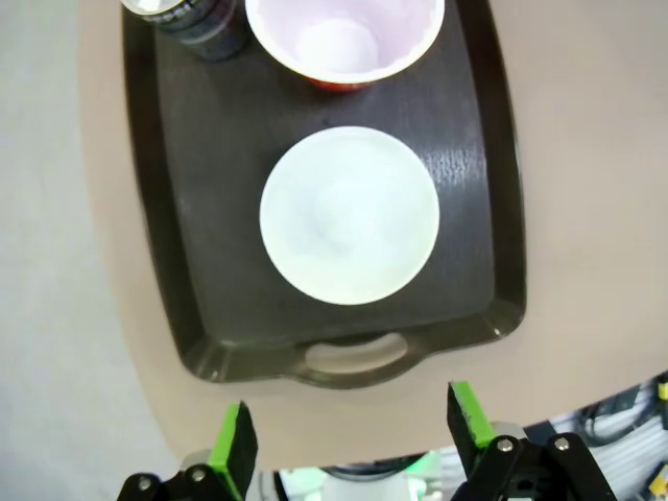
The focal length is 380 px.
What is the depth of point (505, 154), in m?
0.259
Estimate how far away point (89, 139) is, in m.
0.267
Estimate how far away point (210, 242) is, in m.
0.288
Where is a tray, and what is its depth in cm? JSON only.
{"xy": [212, 125], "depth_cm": 26.8}
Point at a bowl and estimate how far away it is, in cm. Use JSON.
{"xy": [349, 206], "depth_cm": 27.0}
